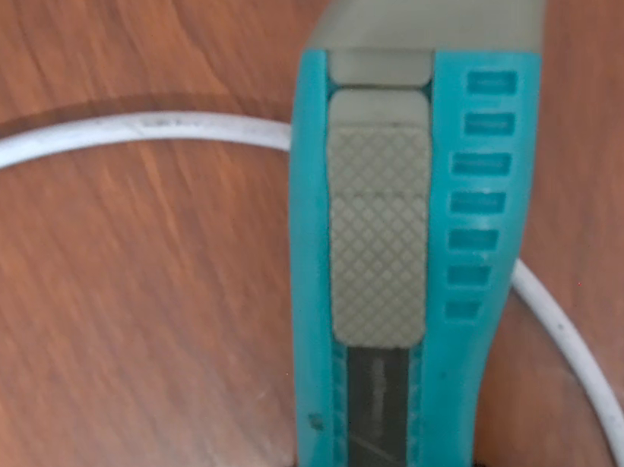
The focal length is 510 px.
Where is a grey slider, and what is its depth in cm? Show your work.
Position in the image: (375, 234)
Endpoints: (329, 219), (428, 219)
Size in the image = 428 - 329 = 99 px
Physical size ≈ 1.3 cm
Depth = focal length · physical size / size in the image = 510 · 1.3 / 99 = 6.7 cm
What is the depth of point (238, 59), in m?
0.09
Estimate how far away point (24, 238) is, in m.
0.10
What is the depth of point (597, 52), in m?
0.09
